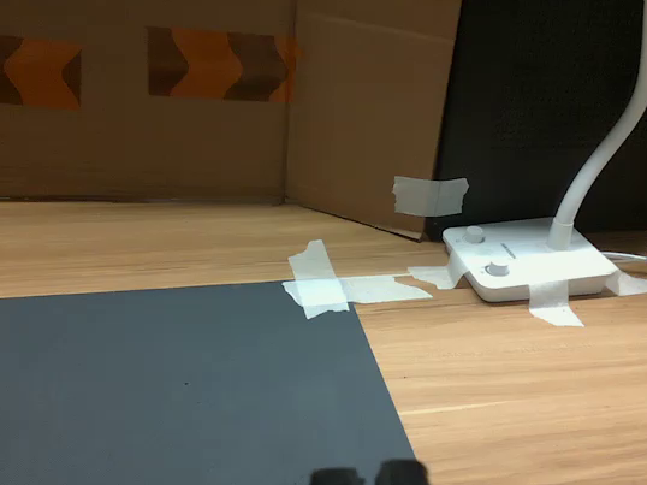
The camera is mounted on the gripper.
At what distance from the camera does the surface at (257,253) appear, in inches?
21.7 inches.
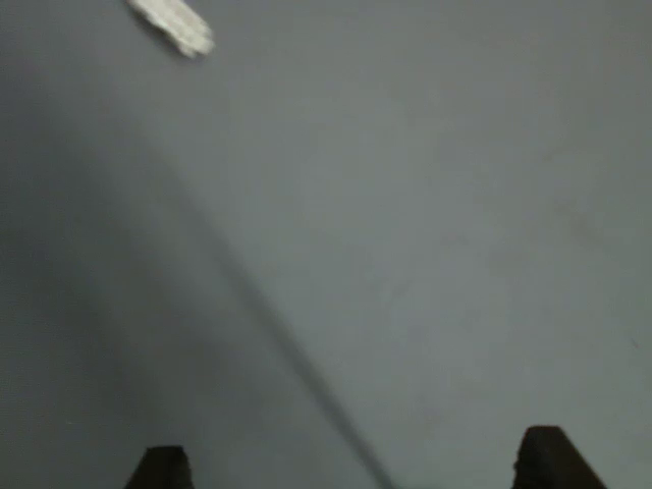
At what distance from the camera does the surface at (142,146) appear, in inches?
9.4 inches.
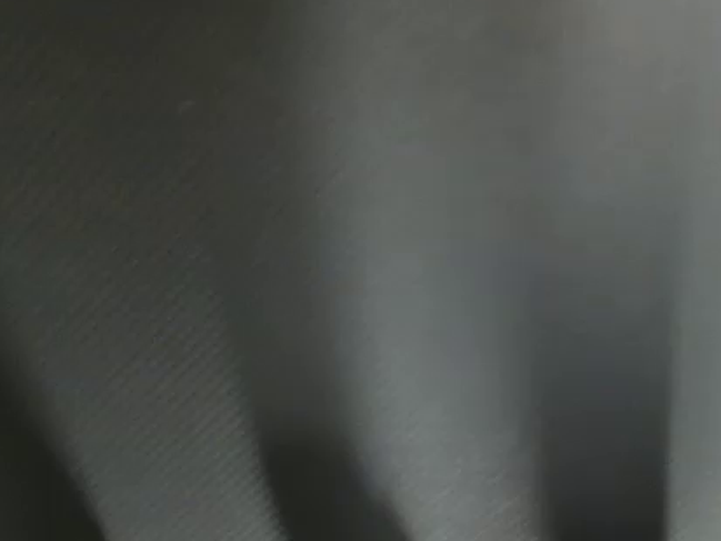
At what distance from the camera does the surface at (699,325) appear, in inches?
3.9 inches.
